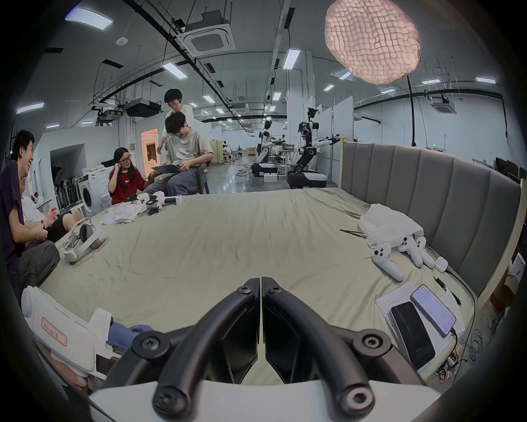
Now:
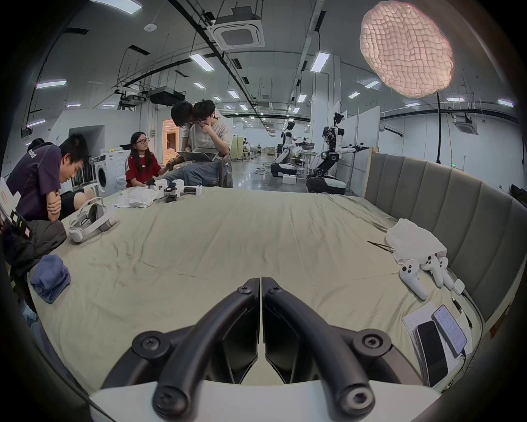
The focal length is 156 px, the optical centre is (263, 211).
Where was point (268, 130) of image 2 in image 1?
[247, 131]
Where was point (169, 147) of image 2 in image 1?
[150, 159]
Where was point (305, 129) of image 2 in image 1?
[284, 126]
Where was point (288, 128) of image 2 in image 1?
[265, 127]
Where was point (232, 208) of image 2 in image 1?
[209, 214]
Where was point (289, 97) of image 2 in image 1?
[265, 96]
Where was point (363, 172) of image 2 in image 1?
[339, 163]
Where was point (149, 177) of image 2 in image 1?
[132, 192]
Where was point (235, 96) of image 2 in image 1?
[211, 100]
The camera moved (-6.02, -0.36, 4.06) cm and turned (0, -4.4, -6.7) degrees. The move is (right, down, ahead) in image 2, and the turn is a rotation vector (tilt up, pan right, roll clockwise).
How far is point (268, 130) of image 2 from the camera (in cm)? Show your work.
In image 1: (247, 131)
Lens distortion: too large to triangulate
Depth ≈ 647.9 cm
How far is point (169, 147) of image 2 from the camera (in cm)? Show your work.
In image 1: (150, 159)
Lens distortion: too large to triangulate
Depth ≈ 615.9 cm
